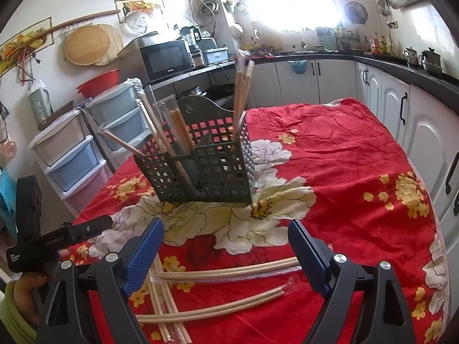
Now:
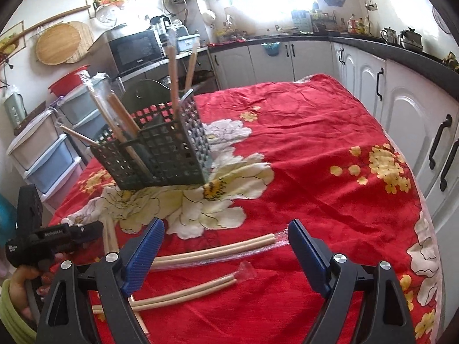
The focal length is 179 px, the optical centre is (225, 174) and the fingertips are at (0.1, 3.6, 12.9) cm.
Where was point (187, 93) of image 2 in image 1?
[242, 116]
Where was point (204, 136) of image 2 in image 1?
[251, 157]
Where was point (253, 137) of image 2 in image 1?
[294, 161]
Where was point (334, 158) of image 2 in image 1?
[366, 185]
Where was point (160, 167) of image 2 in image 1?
[209, 184]
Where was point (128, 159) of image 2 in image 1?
[176, 173]
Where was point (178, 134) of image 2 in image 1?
[233, 154]
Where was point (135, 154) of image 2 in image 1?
[182, 169]
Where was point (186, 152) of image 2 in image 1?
[238, 172]
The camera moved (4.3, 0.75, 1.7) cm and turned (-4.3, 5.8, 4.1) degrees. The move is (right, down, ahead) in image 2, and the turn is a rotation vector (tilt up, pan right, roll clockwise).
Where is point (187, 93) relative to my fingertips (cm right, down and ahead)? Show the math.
In image 1: (242, 116)
Lens distortion: too large to triangulate
Depth by eye ≈ 21.4 cm
Right of the camera ≈ -5.1 cm
Down from the camera ≈ -10.6 cm
Offset = (right, down, depth) − fingertips = (-5.1, -10.6, 21.4) − (0.1, 3.6, 12.9) = (-5.2, -14.2, 8.5) cm
Would the fingertips close on that exact spot? no
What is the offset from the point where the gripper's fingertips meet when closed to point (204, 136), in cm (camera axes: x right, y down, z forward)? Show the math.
In image 1: (251, 157)
Lens distortion: small
Without the rotation = (251, 157) rotated by (4.3, -5.8, -4.1) degrees = (231, 142)
Disparity in x = 231 − 204 = 27 px
Pixels from centre = 231 − 225 = 6 px
Depth = (focal length × move right − pixels from centre × move ahead) / disparity = (179 × 4.3 − 6 × 1.7) / 27 = (769.7 − 10.2) / 27 = 759.5 / 27 = 28.1 cm
Right of the camera ≈ -3.4 cm
Down from the camera ≈ -6.1 cm
Offset = (right, down, depth) − fingertips = (-3.4, -6.1, 28.1) − (0.1, 3.6, 12.9) = (-3.5, -9.7, 15.2) cm
Would the fingertips close on that exact spot? no
